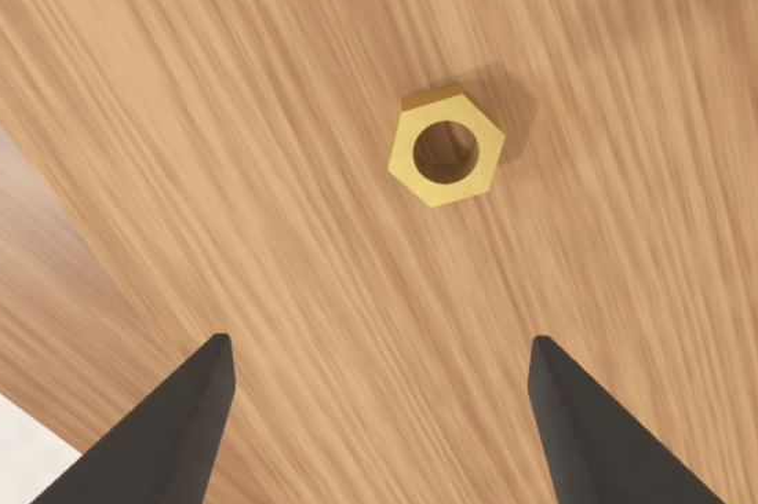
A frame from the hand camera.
Is the target, the nut at (458,172), left or right of where the fingers are?
right
Verify: TCP axis passes within 30 millimetres of the spot at (232,157).
no
Is the spot at (415,189) on the gripper's line, within 25 millimetres?
yes
How far is the nut at (458,172) from me, looking through this camera?
roughly 254 millimetres
Can you tell me the distance from the gripper's fingers to the spot at (744,349)?
roughly 229 millimetres
What is the depth gap between the gripper fingertips and the spot at (232,157), along the approach direction only?
roughly 131 millimetres
If the gripper moves 300 millimetres in the direction it points, is it still short of the spot at (415,189), or not?
no
